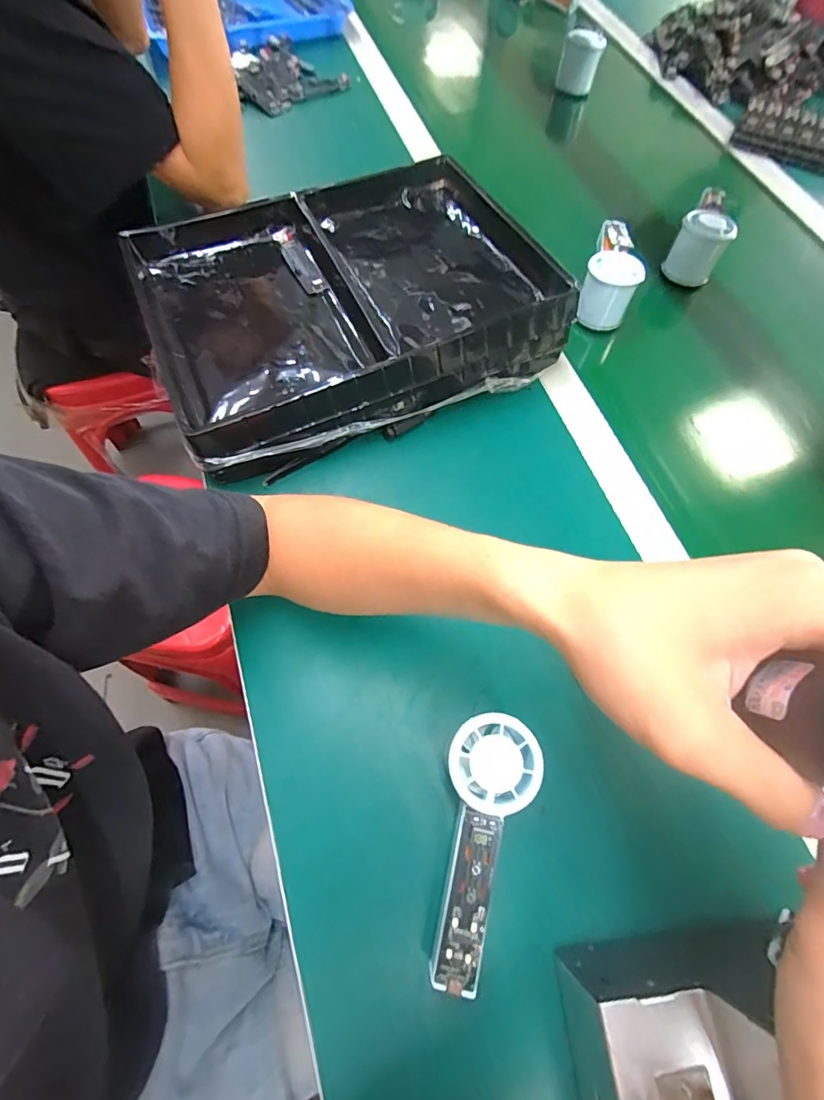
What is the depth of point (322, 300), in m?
0.457
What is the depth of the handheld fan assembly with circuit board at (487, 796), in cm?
29.3
